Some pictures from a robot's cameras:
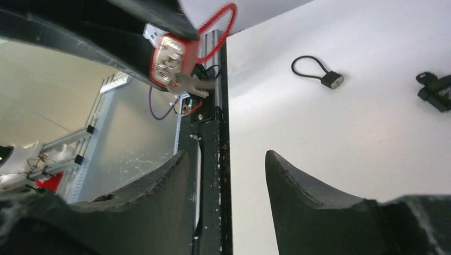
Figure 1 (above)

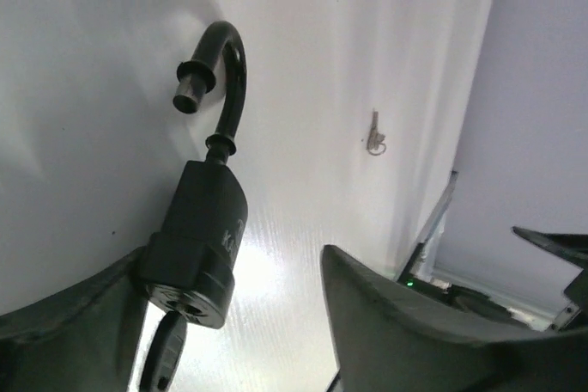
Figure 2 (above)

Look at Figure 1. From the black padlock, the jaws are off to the left as seen in the photo.
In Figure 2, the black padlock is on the left.
